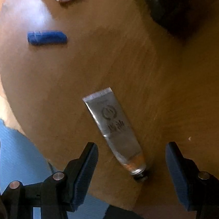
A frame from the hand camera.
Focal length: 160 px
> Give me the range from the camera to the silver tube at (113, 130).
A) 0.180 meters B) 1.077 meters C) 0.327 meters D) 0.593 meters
A) 0.180 meters
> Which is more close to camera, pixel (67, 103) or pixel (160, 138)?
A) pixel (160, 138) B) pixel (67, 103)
B) pixel (67, 103)
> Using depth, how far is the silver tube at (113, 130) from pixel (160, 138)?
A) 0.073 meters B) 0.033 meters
A) 0.073 meters
